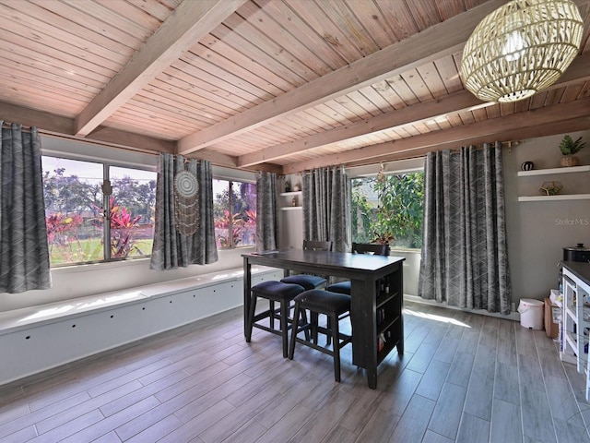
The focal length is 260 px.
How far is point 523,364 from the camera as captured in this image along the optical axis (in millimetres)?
2305

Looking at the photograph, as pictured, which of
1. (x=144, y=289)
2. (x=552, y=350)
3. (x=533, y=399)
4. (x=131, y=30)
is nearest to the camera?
(x=131, y=30)

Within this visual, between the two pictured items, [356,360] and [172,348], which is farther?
[172,348]

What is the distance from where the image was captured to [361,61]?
1.88 metres

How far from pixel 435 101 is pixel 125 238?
3.84 metres

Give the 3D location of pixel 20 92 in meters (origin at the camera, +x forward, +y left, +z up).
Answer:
(2.29, 2.37, 1.11)

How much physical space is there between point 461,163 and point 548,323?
2013 millimetres

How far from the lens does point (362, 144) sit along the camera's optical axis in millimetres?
4008

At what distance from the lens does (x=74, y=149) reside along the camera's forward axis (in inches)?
117

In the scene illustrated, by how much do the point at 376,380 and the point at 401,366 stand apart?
405 mm

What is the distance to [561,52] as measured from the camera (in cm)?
101

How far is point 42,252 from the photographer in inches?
103

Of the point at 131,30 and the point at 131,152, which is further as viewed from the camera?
the point at 131,152

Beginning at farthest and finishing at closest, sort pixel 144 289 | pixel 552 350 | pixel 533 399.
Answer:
pixel 144 289
pixel 552 350
pixel 533 399

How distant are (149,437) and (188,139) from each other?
10.3ft

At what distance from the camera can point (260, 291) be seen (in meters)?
2.70

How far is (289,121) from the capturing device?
3.11 meters

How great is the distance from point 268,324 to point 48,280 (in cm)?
236

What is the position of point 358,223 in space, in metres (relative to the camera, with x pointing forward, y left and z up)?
(4.70, -1.12, -0.04)

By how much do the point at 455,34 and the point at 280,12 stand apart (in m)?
1.00

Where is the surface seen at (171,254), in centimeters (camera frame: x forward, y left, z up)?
(360, 167, -44)

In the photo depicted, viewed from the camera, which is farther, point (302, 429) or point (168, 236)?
point (168, 236)

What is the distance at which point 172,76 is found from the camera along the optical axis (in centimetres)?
208
